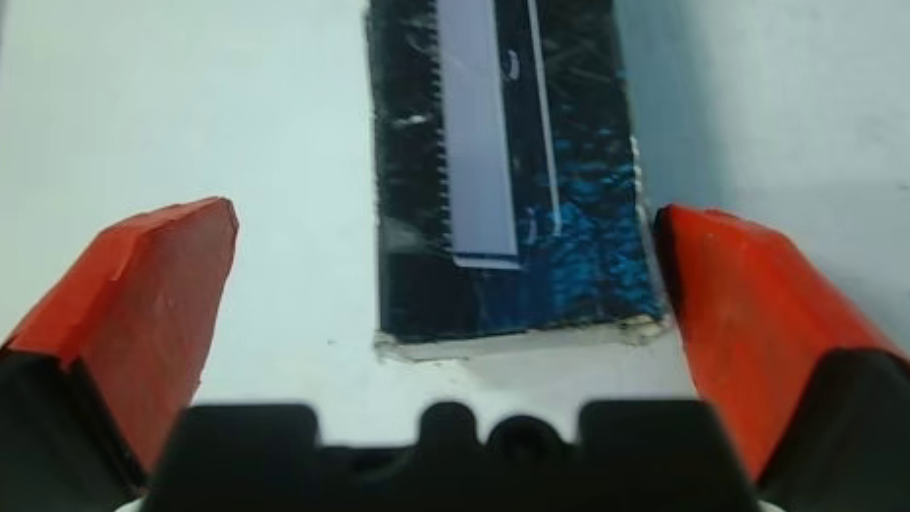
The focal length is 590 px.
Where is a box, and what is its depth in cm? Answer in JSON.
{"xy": [508, 185], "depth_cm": 12.9}
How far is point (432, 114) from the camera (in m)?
0.140
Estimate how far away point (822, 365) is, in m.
0.074
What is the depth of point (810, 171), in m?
0.126
